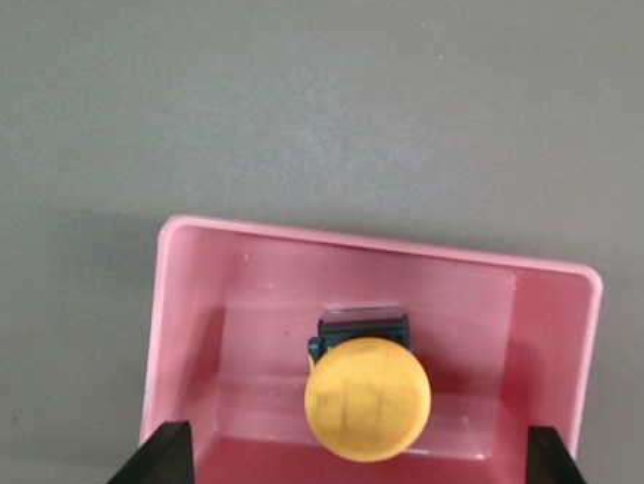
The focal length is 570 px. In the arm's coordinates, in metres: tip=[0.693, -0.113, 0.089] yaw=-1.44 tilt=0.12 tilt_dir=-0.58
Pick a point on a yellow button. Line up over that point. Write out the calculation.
Yellow button: at (366, 399)
Going straight down, the gripper lands at: (364, 429)
Gap right in the image ≈ 0.001 m
Gap up in the image ≈ 0.009 m
Image right, in the arm's axes = (cos(yaw), sin(yaw)) = (cos(-1.44), sin(-1.44)) = (0.130, -0.991)
Image up, in the arm's axes = (-sin(yaw), cos(yaw)) = (0.991, 0.130)
Move = gap right × image right + gap up × image up = 0.001 × (0.130, -0.991) + 0.009 × (0.991, 0.130) = (0.009, 0.000) m
Goal = tip + move = (0.693, -0.113) + (0.009, 0.000) = (0.702, -0.113) m
Distance to move = √(0.009² + 0.000²) = 0.009 m
Lined up before the move (within 0.02 m)? 0.009 < 0.02, so yes
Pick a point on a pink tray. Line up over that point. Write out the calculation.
Pink tray: at (502, 322)
Going straight down, the gripper lands at: (364, 429)
Gap right in the image ≈ 0.065 m
Gap up in the image ≈ 0.016 m
Image right, in the arm's axes = (cos(yaw), sin(yaw)) = (cos(-1.44), sin(-1.44)) = (0.130, -0.991)
Image up, in the arm's axes = (-sin(yaw), cos(yaw)) = (0.991, 0.130)
Move = gap right × image right + gap up × image up = 0.065 × (0.130, -0.991) + 0.016 × (0.991, 0.130) = (0.024, -0.062) m
Goal = tip + move = (0.693, -0.113) + (0.024, -0.062) = (0.717, -0.175) m
Distance to move = √(0.024² + (-0.062)²) = 0.066 m
Lined up before the move (within 0.02 m)? 0.066 ≥ 0.02, so no
